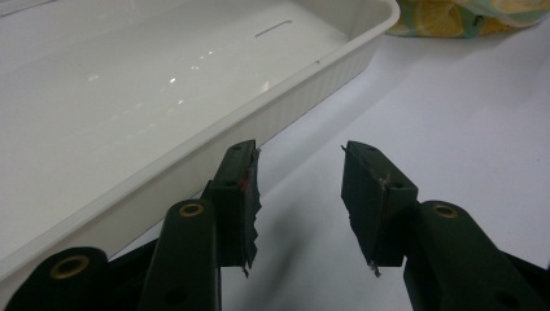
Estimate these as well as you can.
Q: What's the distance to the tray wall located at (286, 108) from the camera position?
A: Somewhere near 13.8 centimeters.
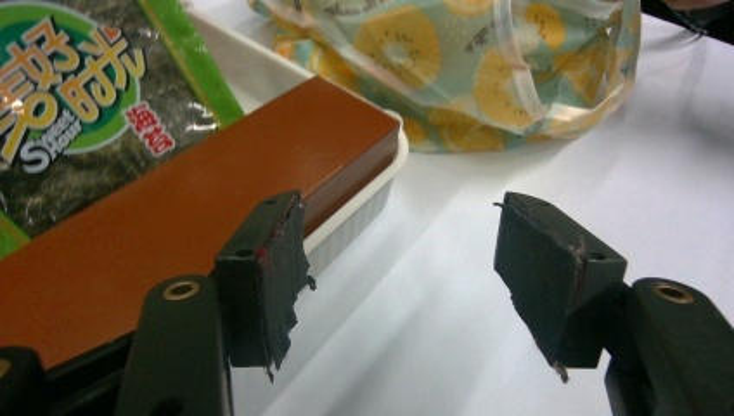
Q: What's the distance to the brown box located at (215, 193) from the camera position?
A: Somewhere near 12.5 centimeters.
